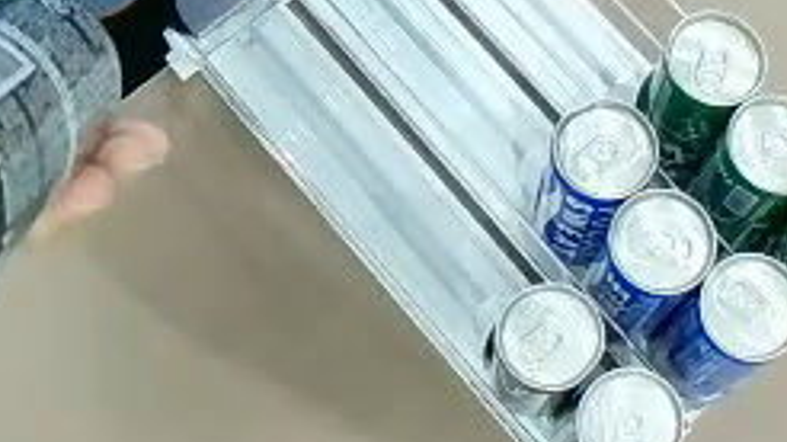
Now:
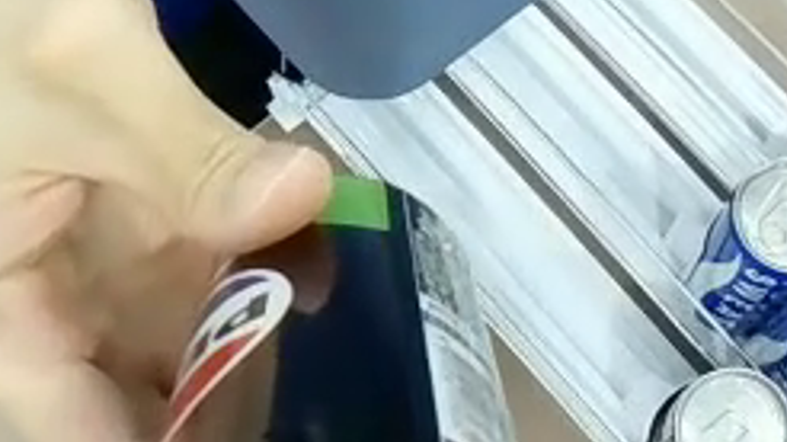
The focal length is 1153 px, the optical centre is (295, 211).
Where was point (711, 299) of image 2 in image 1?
[551, 229]
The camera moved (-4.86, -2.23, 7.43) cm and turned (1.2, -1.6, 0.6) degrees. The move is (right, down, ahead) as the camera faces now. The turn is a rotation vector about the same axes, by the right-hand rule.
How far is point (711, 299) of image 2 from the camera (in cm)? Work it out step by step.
Match in image 1: (551, 229)
Lens distortion: too large to triangulate
Estimated depth ≈ 54.7 cm
